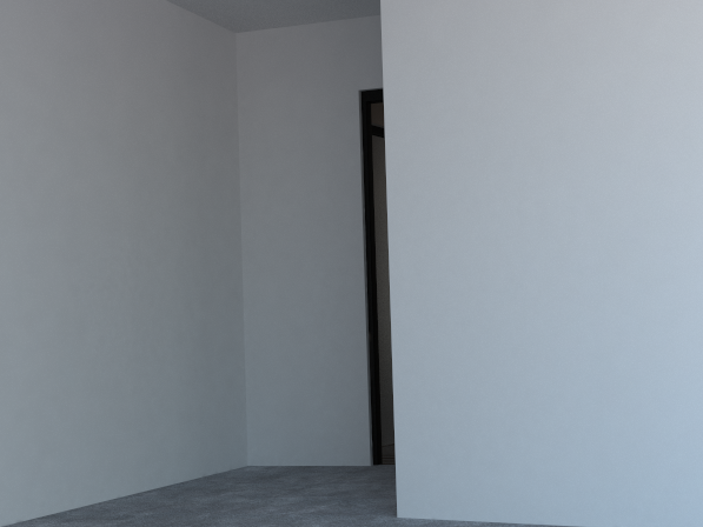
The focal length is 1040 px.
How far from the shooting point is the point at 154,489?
534 cm

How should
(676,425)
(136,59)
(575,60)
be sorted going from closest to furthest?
(676,425) < (575,60) < (136,59)

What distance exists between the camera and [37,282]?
15.7 feet

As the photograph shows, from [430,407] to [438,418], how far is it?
0.18 feet

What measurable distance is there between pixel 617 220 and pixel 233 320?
2.99 metres

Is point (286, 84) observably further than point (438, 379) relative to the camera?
Yes

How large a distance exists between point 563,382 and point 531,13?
1.38 m

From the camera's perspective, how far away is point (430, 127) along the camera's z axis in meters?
4.07

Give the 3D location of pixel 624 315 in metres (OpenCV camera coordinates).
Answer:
(0.96, 0.18, 3.56)

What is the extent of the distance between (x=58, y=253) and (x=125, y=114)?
85 centimetres

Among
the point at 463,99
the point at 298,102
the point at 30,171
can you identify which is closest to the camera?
the point at 463,99

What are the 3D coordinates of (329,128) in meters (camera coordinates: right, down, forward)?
(-0.11, -0.76, 5.99)

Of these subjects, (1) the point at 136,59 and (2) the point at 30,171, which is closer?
(2) the point at 30,171

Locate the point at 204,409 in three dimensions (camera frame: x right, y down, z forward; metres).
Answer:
(-0.77, 0.79, 5.78)

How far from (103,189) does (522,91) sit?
7.37ft

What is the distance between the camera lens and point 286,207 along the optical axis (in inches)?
240

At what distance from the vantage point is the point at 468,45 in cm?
398

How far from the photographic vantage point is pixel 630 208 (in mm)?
3568

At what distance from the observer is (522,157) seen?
3.83m

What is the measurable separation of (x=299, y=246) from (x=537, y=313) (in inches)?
97.9

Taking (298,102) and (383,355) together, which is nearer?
(298,102)

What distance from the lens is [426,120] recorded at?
408cm

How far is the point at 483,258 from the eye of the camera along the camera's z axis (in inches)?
154
